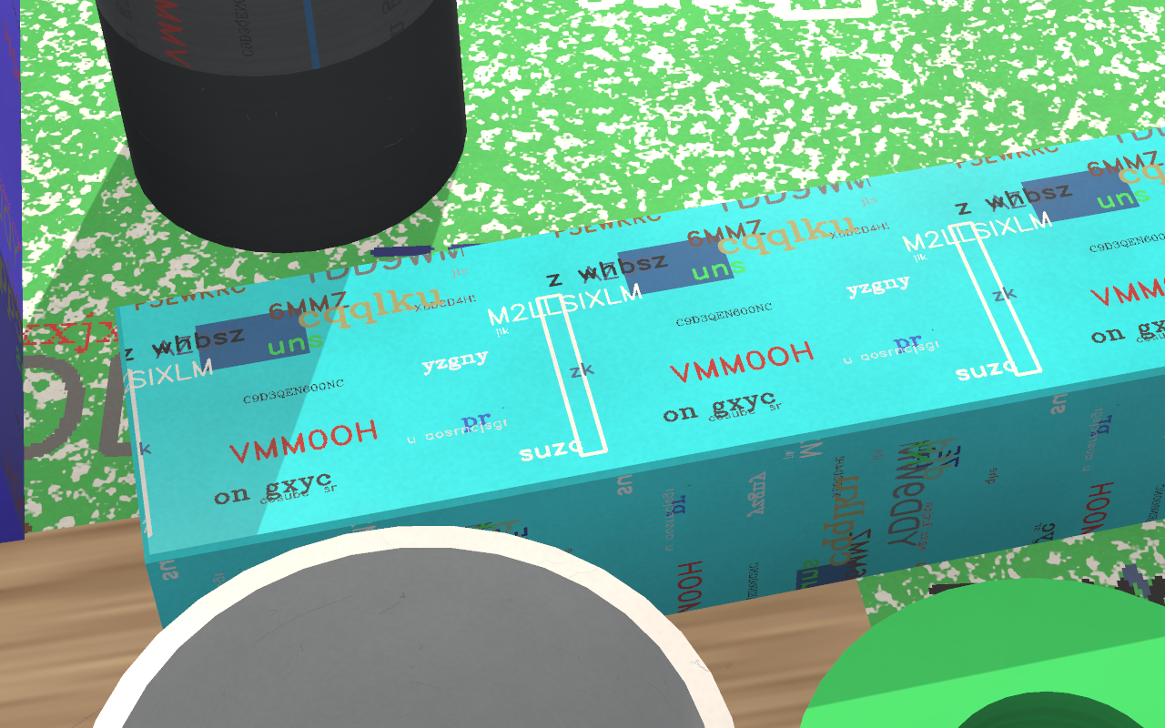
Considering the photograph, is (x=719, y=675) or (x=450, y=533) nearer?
(x=450, y=533)

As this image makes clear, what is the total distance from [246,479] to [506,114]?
123mm

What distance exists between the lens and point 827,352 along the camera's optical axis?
1.104 feet

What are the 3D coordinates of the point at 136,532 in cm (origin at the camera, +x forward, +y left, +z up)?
(36.4, 6.9, -2.6)

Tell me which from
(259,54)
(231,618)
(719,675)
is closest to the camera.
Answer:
(231,618)

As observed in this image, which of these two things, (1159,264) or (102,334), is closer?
(1159,264)

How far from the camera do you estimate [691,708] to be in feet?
0.811

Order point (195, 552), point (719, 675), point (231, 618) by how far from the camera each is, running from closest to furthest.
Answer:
point (231, 618) → point (195, 552) → point (719, 675)

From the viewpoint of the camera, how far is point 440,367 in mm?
336

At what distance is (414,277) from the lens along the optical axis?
13.72 inches

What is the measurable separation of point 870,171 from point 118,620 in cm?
15.2

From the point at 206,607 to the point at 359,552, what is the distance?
0.018m

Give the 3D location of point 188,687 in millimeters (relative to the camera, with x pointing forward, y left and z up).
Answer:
(257, 43, -35)

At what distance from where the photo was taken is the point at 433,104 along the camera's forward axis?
1.308 feet

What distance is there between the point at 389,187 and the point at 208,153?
0.103ft

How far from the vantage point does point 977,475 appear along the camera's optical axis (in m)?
0.341

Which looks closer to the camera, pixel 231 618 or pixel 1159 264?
pixel 231 618

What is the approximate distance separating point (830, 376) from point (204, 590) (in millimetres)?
92

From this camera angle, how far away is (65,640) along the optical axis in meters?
0.351

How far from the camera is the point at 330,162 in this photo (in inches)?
15.35

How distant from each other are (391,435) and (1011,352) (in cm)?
8.8

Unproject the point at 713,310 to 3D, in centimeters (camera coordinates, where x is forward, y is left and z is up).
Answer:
(34.2, -1.9, 0.8)

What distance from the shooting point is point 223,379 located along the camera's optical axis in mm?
336
